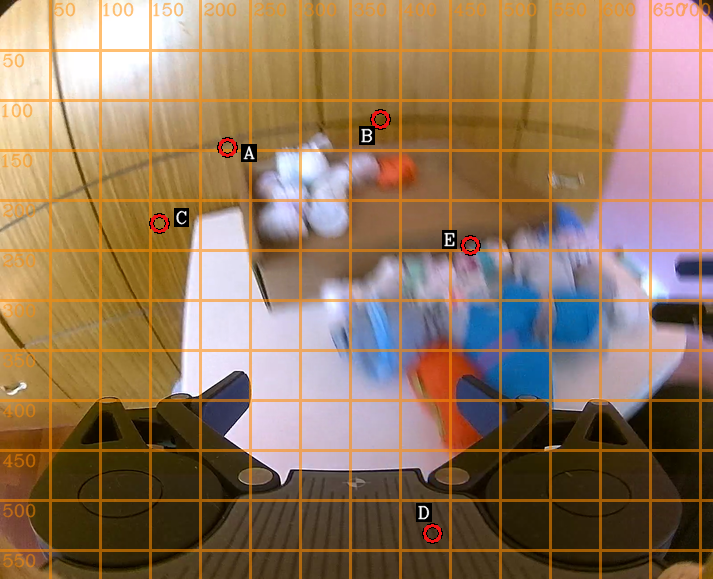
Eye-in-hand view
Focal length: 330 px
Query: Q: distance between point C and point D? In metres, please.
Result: Approximately 0.526m
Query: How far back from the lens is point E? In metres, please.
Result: Approximately 0.286m
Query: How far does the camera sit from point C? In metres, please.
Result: Approximately 0.433m
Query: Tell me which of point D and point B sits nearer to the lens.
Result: Point D
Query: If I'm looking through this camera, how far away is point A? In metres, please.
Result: Approximately 0.392m
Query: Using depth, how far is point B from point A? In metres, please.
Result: Approximately 0.216m
